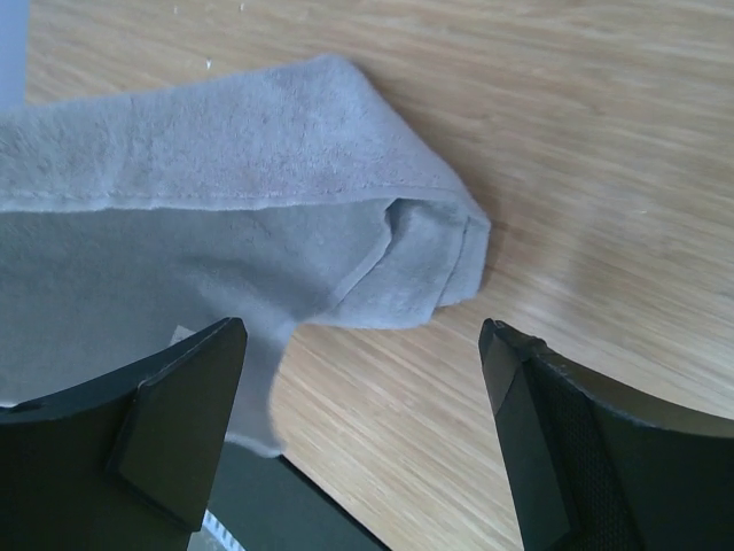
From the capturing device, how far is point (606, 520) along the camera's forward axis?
73 millimetres

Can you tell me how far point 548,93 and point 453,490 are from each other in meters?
0.234

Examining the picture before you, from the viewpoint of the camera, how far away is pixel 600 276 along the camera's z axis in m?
0.219

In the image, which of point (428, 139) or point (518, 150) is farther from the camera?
point (428, 139)

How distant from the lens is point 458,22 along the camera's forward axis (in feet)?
0.799

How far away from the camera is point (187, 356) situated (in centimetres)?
10.5

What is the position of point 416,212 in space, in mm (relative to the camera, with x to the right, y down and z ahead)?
(27, -35, 253)

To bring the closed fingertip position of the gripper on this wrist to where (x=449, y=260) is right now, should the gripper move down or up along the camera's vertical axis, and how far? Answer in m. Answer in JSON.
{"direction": "up", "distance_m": 0.026}

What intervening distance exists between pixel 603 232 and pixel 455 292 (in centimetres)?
8.1

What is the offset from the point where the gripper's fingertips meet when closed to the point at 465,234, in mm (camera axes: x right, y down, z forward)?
(55, -40, 93)

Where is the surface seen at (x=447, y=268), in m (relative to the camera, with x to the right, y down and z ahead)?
(0.044, -0.004, 0.251)

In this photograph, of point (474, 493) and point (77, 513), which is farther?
point (474, 493)

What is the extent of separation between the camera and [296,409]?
1.135ft

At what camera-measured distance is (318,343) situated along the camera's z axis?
32.6 cm

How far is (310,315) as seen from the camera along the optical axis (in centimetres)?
28.8

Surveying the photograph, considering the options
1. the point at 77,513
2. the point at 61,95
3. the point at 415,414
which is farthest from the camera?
the point at 61,95

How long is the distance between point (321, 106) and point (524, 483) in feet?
0.724

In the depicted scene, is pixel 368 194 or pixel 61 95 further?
pixel 61 95

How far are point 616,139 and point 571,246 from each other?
53 millimetres

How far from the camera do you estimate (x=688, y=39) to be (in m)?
0.190

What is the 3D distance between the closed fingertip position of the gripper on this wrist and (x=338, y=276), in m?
0.135

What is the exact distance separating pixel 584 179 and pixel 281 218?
0.558 feet

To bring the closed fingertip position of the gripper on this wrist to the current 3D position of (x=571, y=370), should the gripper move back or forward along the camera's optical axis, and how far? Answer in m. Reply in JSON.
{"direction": "back", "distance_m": 0.050}

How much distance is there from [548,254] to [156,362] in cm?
19.4

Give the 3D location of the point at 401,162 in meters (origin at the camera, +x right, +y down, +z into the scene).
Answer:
(0.017, -0.057, 0.228)

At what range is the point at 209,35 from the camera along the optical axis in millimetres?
353

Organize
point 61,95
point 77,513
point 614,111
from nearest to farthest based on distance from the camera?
1. point 77,513
2. point 614,111
3. point 61,95
